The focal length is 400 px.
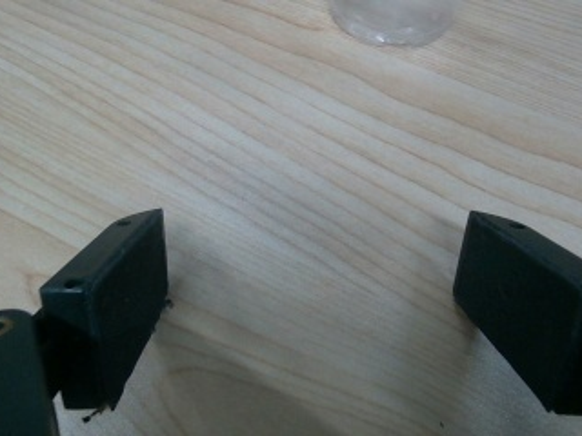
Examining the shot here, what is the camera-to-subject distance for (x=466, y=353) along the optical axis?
3.87 inches

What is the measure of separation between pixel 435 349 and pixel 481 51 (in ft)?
0.37

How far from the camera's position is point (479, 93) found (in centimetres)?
13.9

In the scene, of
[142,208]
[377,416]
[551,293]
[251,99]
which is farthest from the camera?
[251,99]

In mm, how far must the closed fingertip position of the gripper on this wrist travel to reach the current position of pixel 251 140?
38

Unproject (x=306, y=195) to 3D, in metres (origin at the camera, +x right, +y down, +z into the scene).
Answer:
(0.004, -0.007, 0.118)

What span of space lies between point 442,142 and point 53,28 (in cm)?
15.2

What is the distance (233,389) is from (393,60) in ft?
0.40

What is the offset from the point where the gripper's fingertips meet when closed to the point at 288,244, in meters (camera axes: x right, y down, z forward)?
(-0.004, 0.001, -0.003)

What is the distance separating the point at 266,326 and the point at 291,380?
1.4 cm

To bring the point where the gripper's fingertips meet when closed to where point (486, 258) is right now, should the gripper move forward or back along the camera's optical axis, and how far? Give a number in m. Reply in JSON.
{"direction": "back", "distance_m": 0.030}

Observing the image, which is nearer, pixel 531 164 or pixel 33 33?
pixel 531 164

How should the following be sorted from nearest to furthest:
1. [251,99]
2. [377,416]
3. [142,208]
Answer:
[377,416] < [142,208] < [251,99]

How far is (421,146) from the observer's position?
128 millimetres

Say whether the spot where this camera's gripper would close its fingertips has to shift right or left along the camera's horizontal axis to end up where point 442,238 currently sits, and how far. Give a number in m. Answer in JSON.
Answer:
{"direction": "right", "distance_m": 0.039}

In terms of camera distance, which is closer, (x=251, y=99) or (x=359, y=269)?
(x=359, y=269)

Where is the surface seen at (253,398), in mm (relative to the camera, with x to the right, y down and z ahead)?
(-9, 42, 91)

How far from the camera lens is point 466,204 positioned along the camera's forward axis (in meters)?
0.12

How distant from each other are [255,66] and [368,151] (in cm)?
5.3

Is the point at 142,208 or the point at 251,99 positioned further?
the point at 251,99

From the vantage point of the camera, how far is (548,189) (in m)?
0.12

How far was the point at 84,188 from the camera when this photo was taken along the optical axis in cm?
11.6

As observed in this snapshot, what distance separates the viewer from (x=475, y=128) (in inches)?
5.19

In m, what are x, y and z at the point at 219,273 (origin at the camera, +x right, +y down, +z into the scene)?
(-0.019, 0.015, 0.105)

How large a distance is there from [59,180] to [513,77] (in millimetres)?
157

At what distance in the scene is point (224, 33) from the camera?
15.0 cm

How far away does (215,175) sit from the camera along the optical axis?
12.0cm
